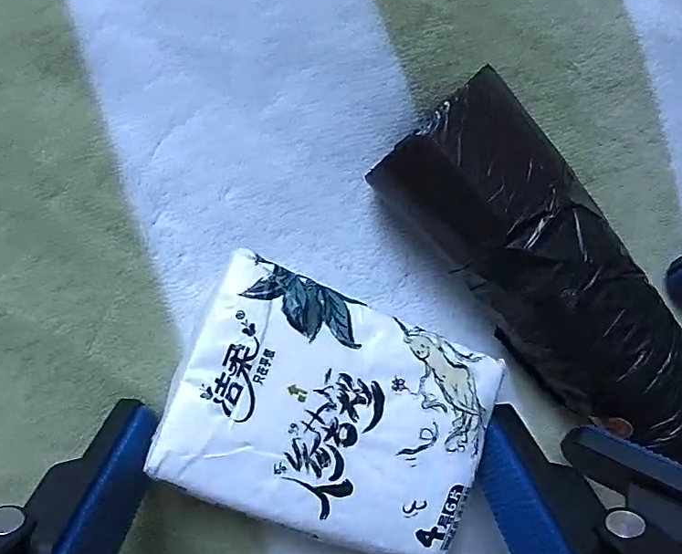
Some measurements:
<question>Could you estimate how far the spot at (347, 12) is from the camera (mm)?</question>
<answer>About 124 mm from the camera.</answer>
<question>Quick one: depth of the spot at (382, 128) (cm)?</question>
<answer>12.7 cm, roughly.</answer>
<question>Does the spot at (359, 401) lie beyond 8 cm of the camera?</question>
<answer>yes</answer>
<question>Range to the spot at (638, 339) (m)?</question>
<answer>Somewhere near 0.112 m.</answer>
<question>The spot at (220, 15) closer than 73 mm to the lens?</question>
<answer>no</answer>
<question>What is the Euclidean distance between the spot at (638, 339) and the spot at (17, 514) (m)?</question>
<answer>About 0.125 m apart.</answer>
